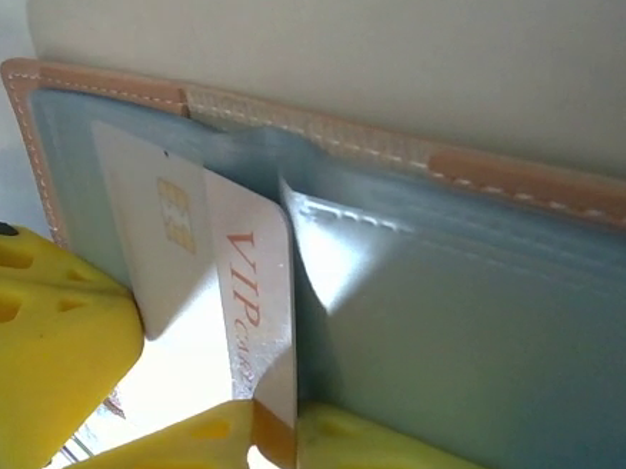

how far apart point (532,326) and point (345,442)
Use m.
0.030 m
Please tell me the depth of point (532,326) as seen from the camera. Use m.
0.061 m
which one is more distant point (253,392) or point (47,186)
point (47,186)
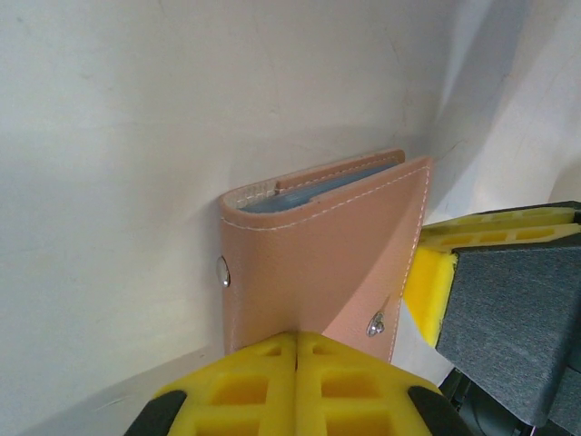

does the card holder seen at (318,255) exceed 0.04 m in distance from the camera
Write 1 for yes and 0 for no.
1
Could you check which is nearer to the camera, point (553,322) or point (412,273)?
point (553,322)
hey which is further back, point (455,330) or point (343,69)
point (455,330)
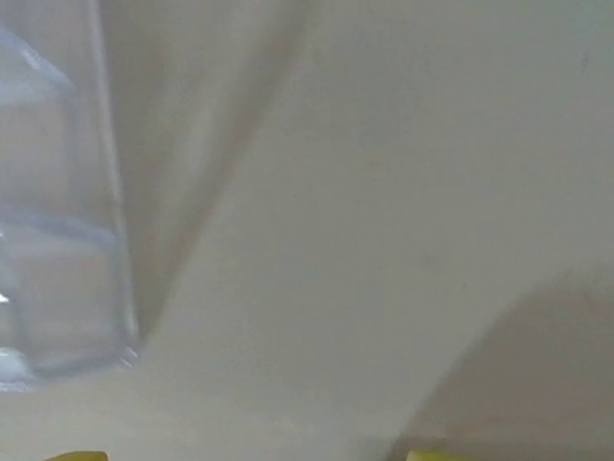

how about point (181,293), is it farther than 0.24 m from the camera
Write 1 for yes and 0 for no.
0
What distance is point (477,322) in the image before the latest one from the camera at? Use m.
0.110 m
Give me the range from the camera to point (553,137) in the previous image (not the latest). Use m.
0.371 m
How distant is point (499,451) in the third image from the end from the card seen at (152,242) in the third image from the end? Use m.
0.064 m
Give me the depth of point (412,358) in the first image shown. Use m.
0.071 m
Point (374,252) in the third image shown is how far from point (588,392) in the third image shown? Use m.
0.058 m
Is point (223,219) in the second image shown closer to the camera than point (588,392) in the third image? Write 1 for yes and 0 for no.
1
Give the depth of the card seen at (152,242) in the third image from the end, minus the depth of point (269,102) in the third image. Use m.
-0.038 m
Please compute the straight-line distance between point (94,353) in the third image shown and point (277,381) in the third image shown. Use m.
0.046 m
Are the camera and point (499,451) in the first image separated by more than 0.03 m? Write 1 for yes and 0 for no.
1
